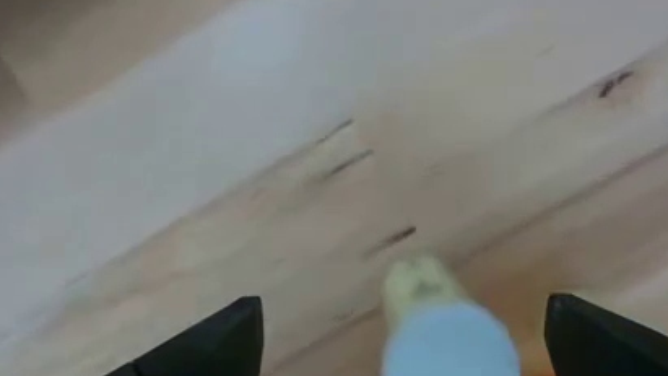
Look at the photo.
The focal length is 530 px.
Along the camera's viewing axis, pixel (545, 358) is 160 millimeters out.
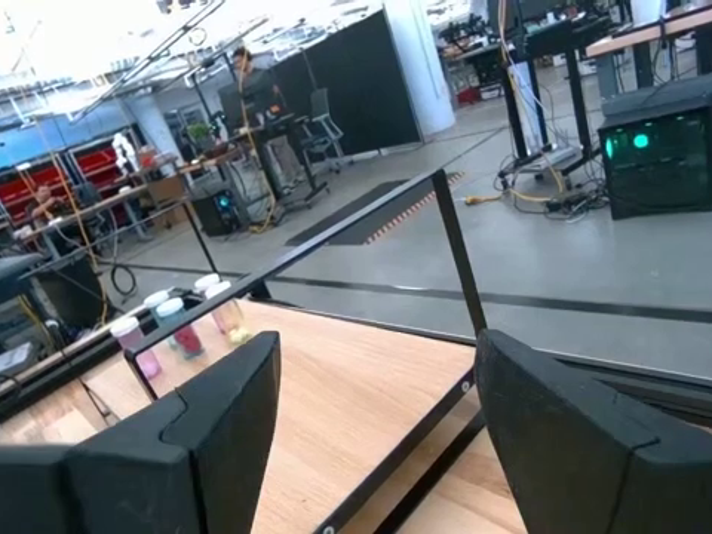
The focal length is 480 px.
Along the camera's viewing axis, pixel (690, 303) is 1625 millimeters out.
